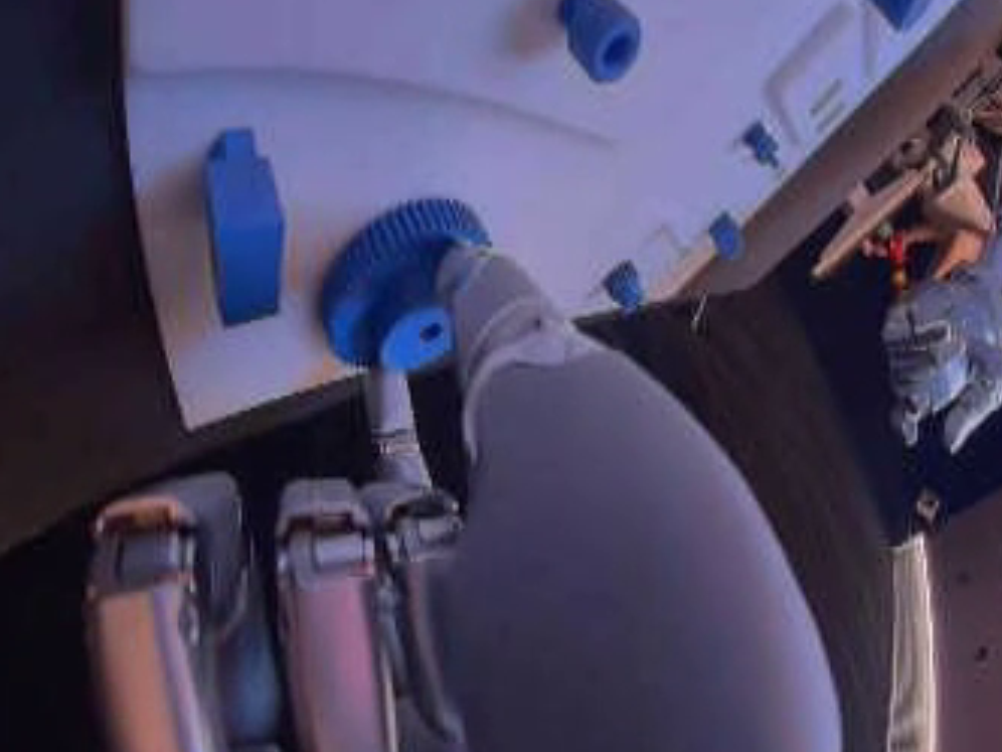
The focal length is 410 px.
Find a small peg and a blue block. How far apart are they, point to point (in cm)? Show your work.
Small peg: pixel (602, 34), depth ~ 5.8 cm
Blue block: pixel (248, 224), depth ~ 5.4 cm
Difference across the image ~ 6.6 cm
Depth difference = 5.8 - 5.4 = 0.4 cm
Total distance = sqrt(difference across the image**2 + depth difference**2) = sqrt(6.6**2 + 0.4**2) = 6.6 cm
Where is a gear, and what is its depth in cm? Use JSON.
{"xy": [408, 279], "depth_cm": 11.2}
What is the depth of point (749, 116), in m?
0.157
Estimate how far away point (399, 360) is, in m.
0.132
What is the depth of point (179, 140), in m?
0.055
